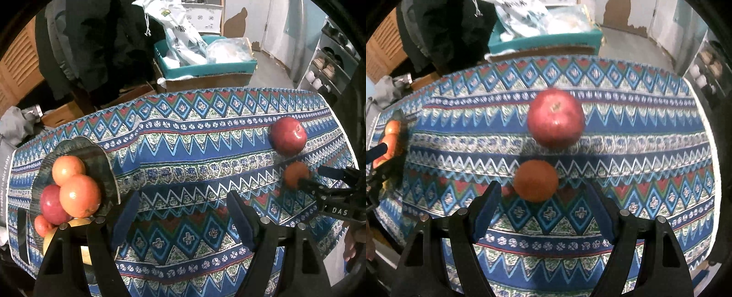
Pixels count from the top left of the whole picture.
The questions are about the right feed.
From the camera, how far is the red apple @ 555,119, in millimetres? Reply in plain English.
The red apple @ 555,119 lies at roughly 134 millimetres from the camera.
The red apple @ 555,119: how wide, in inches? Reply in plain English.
Measured across, the red apple @ 555,119 comes to 2.5 inches.
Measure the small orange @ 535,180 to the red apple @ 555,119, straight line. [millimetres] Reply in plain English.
The Euclidean distance from the small orange @ 535,180 to the red apple @ 555,119 measures 62 millimetres.
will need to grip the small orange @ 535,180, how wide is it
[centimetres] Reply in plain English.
Side to side, the width of the small orange @ 535,180 is about 4.5 centimetres.
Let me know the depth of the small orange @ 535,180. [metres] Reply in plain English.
Measured from the camera, the small orange @ 535,180 is 0.130 metres away.
